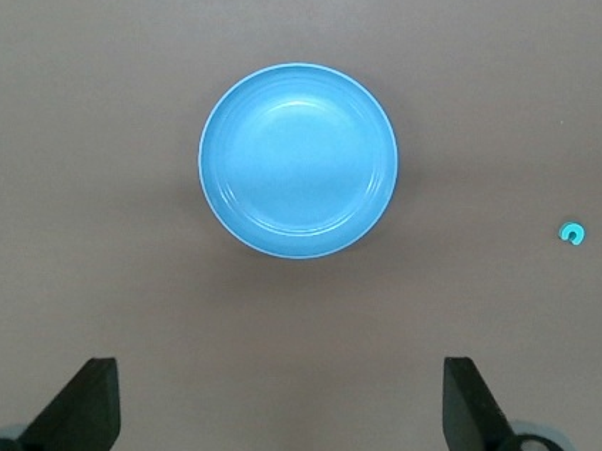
> Along the gripper's own up/down axis, how far is the blue plate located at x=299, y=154 from the gripper's pointing line?
up by 34 millimeters
> What's the remaining forward stroke to the blue plate?
405 millimeters
